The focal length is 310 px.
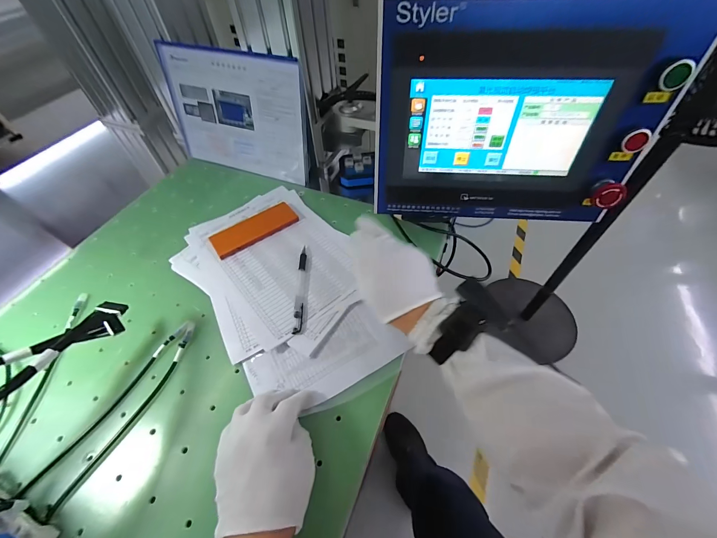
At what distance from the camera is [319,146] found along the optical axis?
0.620 m

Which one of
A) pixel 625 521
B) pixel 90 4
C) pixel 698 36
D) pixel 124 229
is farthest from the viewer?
pixel 90 4

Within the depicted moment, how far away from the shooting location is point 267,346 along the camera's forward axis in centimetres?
41.9

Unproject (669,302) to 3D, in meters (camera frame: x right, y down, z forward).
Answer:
(1.654, 0.180, 1.637)

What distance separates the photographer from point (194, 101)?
2.019 feet

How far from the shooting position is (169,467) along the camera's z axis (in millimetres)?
356

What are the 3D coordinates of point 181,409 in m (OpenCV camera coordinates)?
(-0.226, 0.180, 0.394)

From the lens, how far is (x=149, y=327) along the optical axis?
46.2cm

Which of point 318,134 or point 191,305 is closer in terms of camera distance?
point 191,305

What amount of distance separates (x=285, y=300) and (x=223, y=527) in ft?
0.866

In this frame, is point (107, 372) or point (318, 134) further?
point (318, 134)

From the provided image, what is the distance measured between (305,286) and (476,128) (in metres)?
0.322

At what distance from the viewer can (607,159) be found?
0.399 meters

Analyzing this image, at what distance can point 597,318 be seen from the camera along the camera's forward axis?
1.950 m

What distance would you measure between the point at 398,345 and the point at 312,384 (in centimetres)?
12.4

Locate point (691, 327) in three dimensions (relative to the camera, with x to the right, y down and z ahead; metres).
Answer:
(1.716, 0.300, 1.585)

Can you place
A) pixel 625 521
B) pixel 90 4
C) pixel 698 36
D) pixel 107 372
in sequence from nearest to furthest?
1. pixel 625 521
2. pixel 698 36
3. pixel 107 372
4. pixel 90 4

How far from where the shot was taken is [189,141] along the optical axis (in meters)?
0.674

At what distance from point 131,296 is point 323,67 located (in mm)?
516

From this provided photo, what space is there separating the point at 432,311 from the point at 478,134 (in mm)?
237

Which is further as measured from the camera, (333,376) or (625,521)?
(333,376)

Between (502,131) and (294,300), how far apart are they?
36.3 cm

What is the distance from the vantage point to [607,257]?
187.4cm
